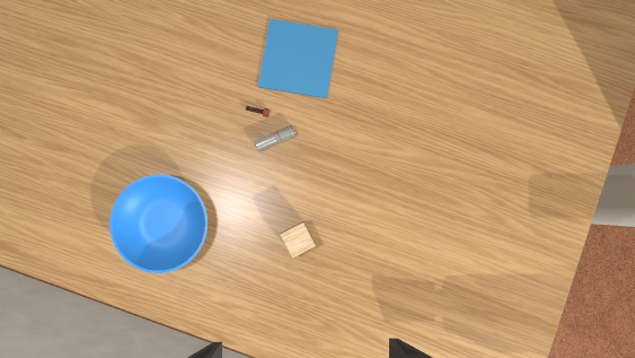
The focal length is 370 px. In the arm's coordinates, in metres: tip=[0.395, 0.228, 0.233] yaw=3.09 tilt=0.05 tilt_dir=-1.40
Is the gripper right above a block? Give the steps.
Block: at (298, 239)
Going straight down, the gripper lands at: (308, 257)
Gap right in the picture ~ -0.011 m
Gap up in the picture ~ 0.024 m
Picture right, in the arm's axes = (cos(yaw), sin(yaw)) = (cos(3.09), sin(3.09)) = (-0.999, 0.052)
Picture up, in the arm's axes = (-sin(yaw), cos(yaw)) = (-0.052, -0.999)
Move = gap right * picture right + gap up * picture up = -0.011 * (-0.999, 0.052) + 0.024 * (-0.052, -0.999) = (0.010, -0.025) m
New position = tip + move = (0.395, 0.228) + (0.010, -0.025) = (0.405, 0.203) m
Length of the move = sqrt(0.010**2 + (-0.025)**2) = 0.027 m
Lined up (within 0.02 m)? 0.027 >= 0.02, so no
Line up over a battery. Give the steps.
Battery: at (274, 138)
Going straight down, the gripper lands at: (308, 257)
Gap right in the picture ~ -0.039 m
Gap up in the picture ~ 0.146 m
Picture right, in the arm's axes = (cos(yaw), sin(yaw)) = (cos(3.09), sin(3.09)) = (-0.999, 0.052)
Picture up, in the arm's axes = (-sin(yaw), cos(yaw)) = (-0.052, -0.999)
Move = gap right * picture right + gap up * picture up = -0.039 * (-0.999, 0.052) + 0.146 * (-0.052, -0.999) = (0.031, -0.148) m
New position = tip + move = (0.395, 0.228) + (0.031, -0.148) = (0.426, 0.080) m
Length of the move = sqrt(0.031**2 + (-0.148)**2) = 0.151 m
Already lined up (within 0.02 m)? 0.151 >= 0.02, so no
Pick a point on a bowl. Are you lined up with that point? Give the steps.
Bowl: at (158, 224)
Going straight down, the gripper lands at: (308, 257)
Gap right in the picture ~ -0.186 m
Gap up in the picture ~ 0.044 m
Picture right, in the arm's axes = (cos(yaw), sin(yaw)) = (cos(3.09), sin(3.09)) = (-0.999, 0.052)
Picture up, in the arm's axes = (-sin(yaw), cos(yaw)) = (-0.052, -0.999)
Move = gap right * picture right + gap up * picture up = -0.186 * (-0.999, 0.052) + 0.044 * (-0.052, -0.999) = (0.184, -0.054) m
New position = tip + move = (0.395, 0.228) + (0.184, -0.054) = (0.579, 0.174) m
Length of the move = sqrt(0.184**2 + (-0.054)**2) = 0.192 m
Lined up (within 0.02 m)? 0.192 >= 0.02, so no
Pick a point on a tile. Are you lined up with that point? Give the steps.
Tile: at (298, 58)
Going straight down, the gripper lands at: (308, 257)
Gap right in the picture ~ -0.009 m
Gap up in the picture ~ 0.249 m
Picture right, in the arm's axes = (cos(yaw), sin(yaw)) = (cos(3.09), sin(3.09)) = (-0.999, 0.052)
Picture up, in the arm's axes = (-sin(yaw), cos(yaw)) = (-0.052, -0.999)
Move = gap right * picture right + gap up * picture up = -0.009 * (-0.999, 0.052) + 0.249 * (-0.052, -0.999) = (-0.004, -0.249) m
New position = tip + move = (0.395, 0.228) + (-0.004, -0.249) = (0.391, -0.021) m
Length of the move = sqrt((-0.004)**2 + (-0.249)**2) = 0.249 m
Lined up (within 0.02 m)? 0.249 >= 0.02, so no
